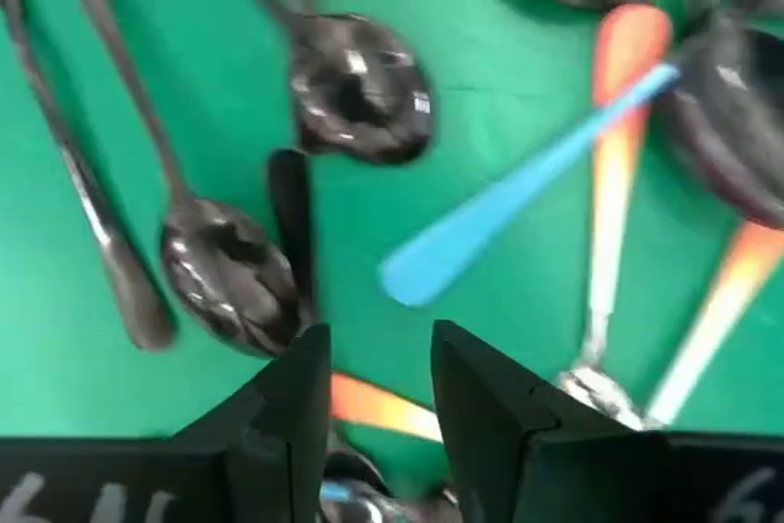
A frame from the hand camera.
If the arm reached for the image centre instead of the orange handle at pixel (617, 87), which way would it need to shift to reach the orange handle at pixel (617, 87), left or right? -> right
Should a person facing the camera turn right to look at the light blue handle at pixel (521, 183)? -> no
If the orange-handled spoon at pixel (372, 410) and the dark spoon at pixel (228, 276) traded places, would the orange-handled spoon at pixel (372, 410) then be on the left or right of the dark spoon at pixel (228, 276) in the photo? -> left
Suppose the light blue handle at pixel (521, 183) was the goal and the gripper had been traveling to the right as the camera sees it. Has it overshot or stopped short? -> stopped short
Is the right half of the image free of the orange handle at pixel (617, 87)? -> no
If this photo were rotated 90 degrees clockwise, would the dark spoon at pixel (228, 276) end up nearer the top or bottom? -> top
